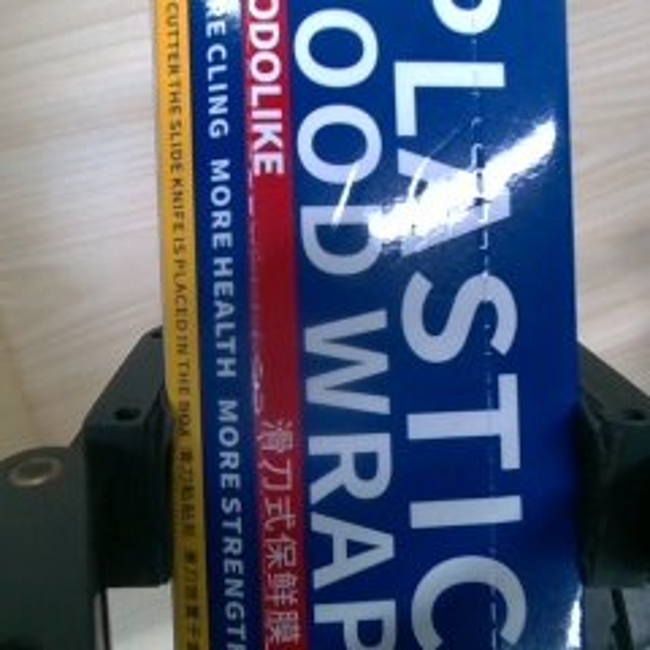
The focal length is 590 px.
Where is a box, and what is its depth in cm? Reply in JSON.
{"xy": [369, 264], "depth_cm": 7.7}
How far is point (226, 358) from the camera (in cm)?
7.7
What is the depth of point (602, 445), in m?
0.073
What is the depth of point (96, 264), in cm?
30.6
